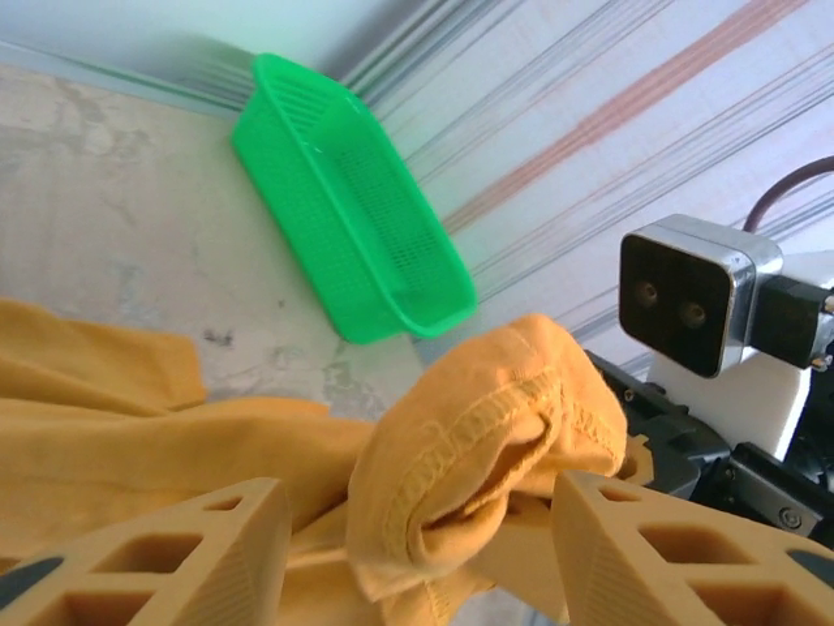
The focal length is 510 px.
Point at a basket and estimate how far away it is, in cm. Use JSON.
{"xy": [395, 257], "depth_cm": 76.1}
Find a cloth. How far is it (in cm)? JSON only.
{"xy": [467, 442], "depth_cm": 9.9}
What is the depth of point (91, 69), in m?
0.486
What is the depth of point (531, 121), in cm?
68.4
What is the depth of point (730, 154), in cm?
60.0
